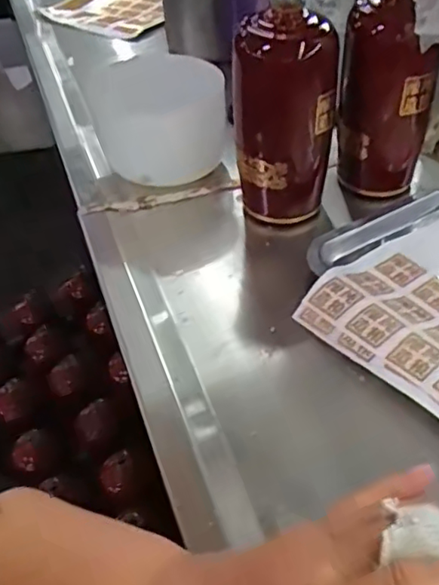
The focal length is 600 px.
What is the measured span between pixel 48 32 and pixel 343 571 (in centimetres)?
89.2

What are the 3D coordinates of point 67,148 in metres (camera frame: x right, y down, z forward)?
(-0.443, -0.421, 1.863)

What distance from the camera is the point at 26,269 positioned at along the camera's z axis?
1381 millimetres

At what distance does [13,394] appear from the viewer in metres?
0.998

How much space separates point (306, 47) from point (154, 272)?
281 mm

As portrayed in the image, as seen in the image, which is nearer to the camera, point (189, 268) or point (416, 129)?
point (416, 129)

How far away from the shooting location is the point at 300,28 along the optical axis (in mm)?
455

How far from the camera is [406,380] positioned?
39.1 centimetres

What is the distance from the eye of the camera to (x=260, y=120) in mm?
539

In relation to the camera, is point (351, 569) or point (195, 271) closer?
point (351, 569)

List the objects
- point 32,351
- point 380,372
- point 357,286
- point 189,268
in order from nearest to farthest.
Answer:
point 380,372 < point 357,286 < point 189,268 < point 32,351

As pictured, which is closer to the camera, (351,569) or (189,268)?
(351,569)

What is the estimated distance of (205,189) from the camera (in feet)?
1.939

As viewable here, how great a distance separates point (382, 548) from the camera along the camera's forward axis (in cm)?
21.4

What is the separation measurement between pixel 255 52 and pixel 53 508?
0.351m

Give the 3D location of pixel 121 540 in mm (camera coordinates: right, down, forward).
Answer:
(-44, 114, 275)

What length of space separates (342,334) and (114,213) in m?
0.257

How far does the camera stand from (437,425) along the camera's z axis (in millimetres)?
374

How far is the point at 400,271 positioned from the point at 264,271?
0.118 metres

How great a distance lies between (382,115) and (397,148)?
34mm

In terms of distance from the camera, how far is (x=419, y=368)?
1.291 ft

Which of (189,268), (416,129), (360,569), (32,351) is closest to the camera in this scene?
(360,569)

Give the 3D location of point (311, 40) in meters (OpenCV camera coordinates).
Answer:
(0.070, -0.188, 0.455)
